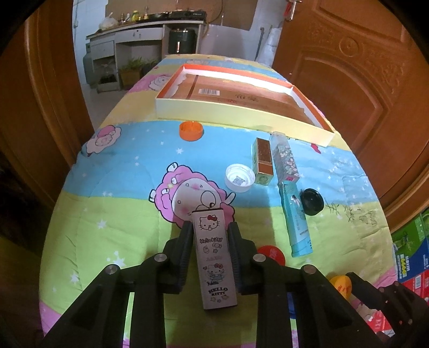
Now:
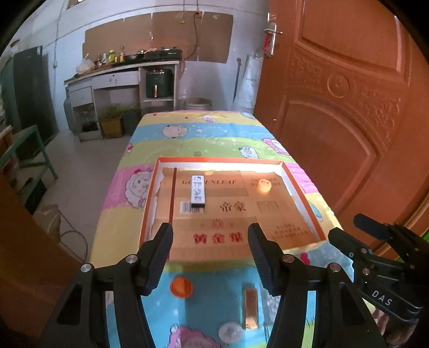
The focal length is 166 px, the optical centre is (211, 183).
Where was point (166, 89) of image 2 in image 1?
[188, 46]
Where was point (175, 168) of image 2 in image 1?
[197, 75]
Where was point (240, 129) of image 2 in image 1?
[257, 69]
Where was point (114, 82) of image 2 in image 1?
[138, 37]
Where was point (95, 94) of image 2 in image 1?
[117, 48]
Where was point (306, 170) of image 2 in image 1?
hidden
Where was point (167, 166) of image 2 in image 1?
[190, 72]
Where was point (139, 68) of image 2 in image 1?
[163, 25]
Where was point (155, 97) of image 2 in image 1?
[177, 52]
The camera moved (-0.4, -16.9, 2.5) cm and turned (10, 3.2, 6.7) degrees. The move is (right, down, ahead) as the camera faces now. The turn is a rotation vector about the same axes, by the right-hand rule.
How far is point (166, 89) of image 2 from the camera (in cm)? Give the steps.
Match in image 1: (188, 46)
Lens distortion: too large to triangulate
Depth ≈ 133.7 cm
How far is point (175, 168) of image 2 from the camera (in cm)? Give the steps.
Match in image 1: (197, 75)
Lens distortion: too large to triangulate
Depth ≈ 36.9 cm
